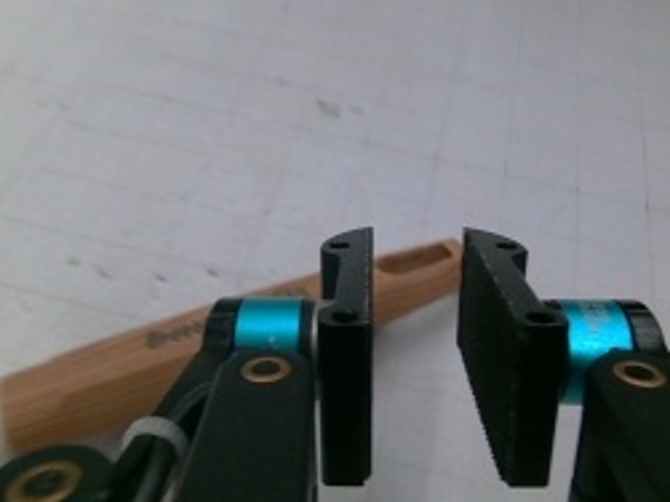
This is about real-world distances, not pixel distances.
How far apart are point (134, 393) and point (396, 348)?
67mm

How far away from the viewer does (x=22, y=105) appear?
19.7 centimetres

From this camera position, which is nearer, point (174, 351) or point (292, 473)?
point (292, 473)

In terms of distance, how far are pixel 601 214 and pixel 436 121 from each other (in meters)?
0.06

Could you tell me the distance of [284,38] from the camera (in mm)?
221

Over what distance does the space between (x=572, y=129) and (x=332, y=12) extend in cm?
10.5

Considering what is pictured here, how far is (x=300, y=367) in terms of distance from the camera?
0.07 meters

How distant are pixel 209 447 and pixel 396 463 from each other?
0.304 feet

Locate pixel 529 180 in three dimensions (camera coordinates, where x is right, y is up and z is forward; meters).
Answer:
(0.065, 0.024, 0.191)

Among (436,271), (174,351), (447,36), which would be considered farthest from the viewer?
(447,36)

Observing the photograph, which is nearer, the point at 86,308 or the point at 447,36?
the point at 86,308

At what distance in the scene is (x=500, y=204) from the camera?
18.5 centimetres

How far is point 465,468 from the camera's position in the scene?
0.461 ft

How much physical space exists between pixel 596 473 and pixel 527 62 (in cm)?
18.9

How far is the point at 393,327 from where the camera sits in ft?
0.53

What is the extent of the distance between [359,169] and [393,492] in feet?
0.33

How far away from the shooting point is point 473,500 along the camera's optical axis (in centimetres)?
13.7

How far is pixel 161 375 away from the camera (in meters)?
0.13

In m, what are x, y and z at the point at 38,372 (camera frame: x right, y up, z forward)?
(-0.063, -0.026, 0.127)

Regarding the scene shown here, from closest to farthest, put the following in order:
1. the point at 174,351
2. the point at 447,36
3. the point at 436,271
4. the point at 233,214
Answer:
the point at 174,351
the point at 436,271
the point at 233,214
the point at 447,36

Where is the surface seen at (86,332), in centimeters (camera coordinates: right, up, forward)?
(-6.5, -2.1, 15.6)

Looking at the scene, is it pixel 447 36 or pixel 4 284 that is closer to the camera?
pixel 4 284

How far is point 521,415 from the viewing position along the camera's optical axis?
0.08 metres
